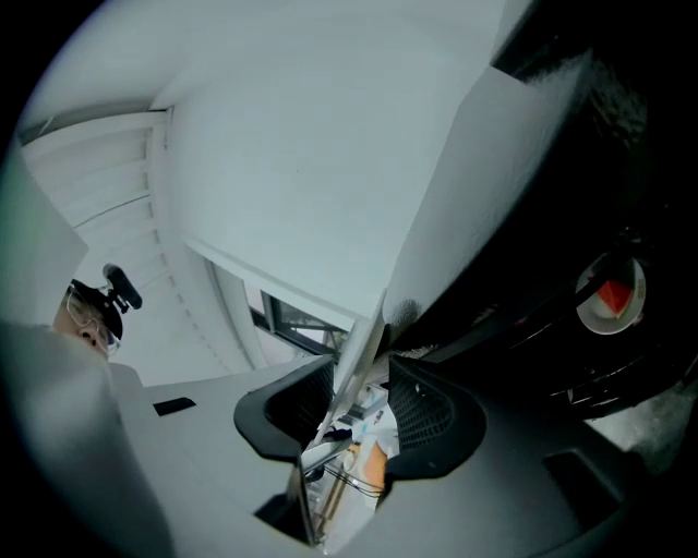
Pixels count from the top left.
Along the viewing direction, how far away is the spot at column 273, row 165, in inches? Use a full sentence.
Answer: From the viewpoint of this photo, the spot at column 273, row 165 is 17.8 in away.
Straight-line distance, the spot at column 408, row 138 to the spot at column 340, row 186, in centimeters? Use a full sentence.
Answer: The spot at column 408, row 138 and the spot at column 340, row 186 are 21.9 cm apart.
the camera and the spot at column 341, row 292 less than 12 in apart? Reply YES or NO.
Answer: NO
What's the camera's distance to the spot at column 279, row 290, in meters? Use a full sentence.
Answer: From the viewpoint of this photo, the spot at column 279, row 290 is 0.736 m away.
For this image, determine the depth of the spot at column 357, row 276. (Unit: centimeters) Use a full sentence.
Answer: From the viewpoint of this photo, the spot at column 357, row 276 is 57.6 cm away.
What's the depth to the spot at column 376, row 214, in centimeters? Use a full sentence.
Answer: The estimated depth of the spot at column 376, row 214 from the camera is 44.5 cm.
